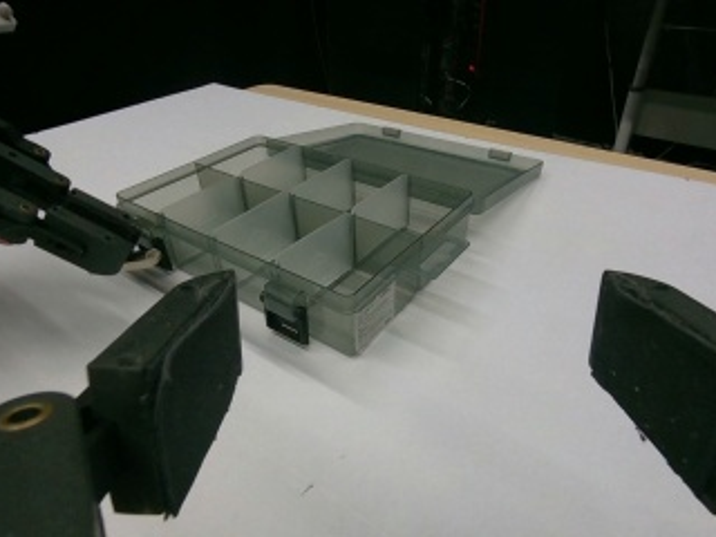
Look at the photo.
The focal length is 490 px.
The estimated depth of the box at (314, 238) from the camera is 26.7 centimeters.
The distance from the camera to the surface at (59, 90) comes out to 106.5 centimeters.
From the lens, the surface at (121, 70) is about 116.6 centimeters away.
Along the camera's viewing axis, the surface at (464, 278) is 29.6 centimeters out.
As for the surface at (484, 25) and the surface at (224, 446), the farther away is the surface at (484, 25).
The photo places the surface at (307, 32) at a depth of 173.1 centimeters.
